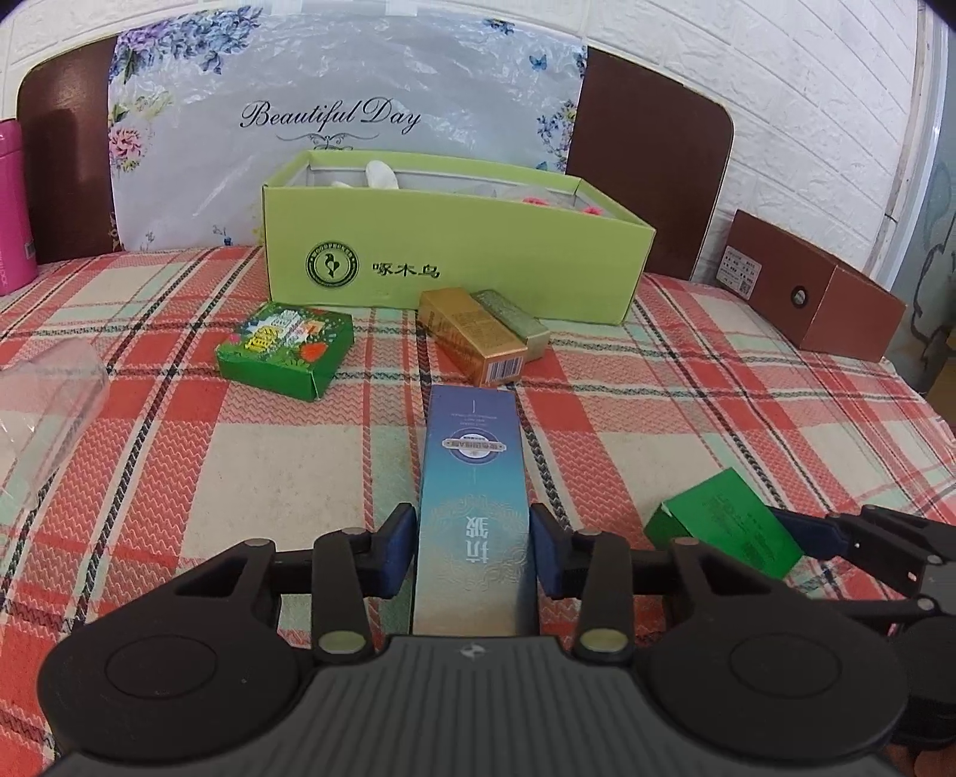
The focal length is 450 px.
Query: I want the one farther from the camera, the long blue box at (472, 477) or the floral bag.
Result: The floral bag.
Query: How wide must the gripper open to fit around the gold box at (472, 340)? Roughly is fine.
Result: 4 centimeters.
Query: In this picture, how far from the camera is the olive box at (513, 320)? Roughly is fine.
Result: 28 centimeters.
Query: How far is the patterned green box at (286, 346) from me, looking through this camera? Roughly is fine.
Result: 22 centimeters.
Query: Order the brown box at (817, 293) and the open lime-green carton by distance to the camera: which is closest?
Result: The open lime-green carton.
